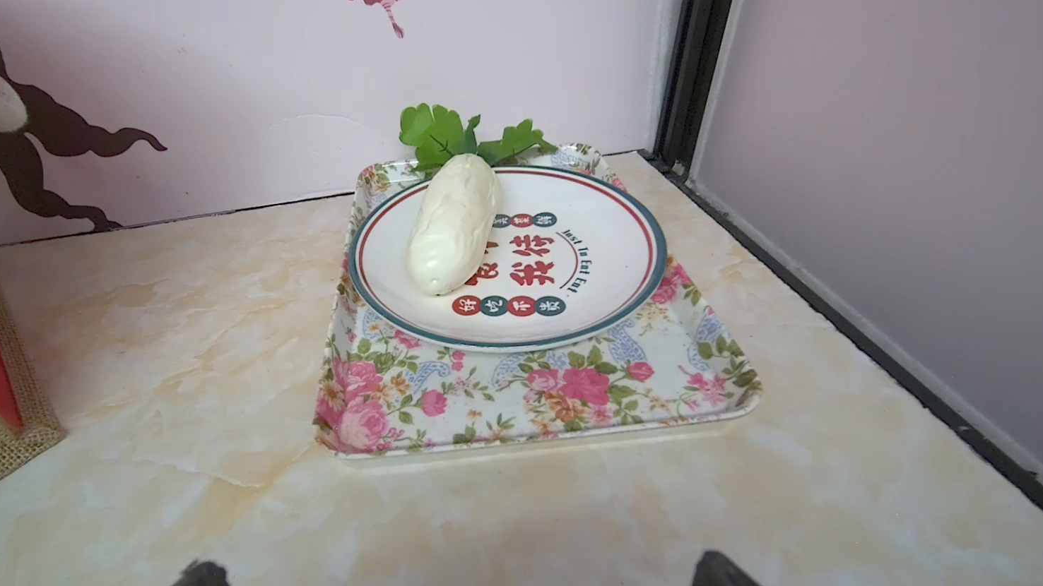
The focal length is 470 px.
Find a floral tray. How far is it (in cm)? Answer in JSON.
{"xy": [408, 395], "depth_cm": 25.5}
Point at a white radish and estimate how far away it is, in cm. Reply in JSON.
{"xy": [460, 201], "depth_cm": 30.0}
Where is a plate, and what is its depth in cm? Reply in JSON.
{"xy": [573, 263], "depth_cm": 31.9}
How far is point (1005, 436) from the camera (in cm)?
25.9
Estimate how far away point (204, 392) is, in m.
0.270
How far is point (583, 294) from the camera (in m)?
0.294
